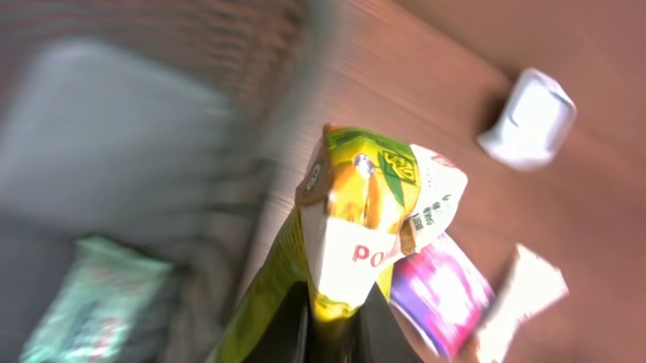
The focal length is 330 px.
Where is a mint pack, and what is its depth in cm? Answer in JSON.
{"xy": [96, 301], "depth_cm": 35.0}
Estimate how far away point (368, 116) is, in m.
0.515
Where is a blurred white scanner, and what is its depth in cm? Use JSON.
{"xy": [526, 119], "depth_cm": 52.7}
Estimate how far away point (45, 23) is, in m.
0.345
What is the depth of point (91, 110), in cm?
37.5
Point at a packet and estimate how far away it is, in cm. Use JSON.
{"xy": [364, 218], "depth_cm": 6.8}
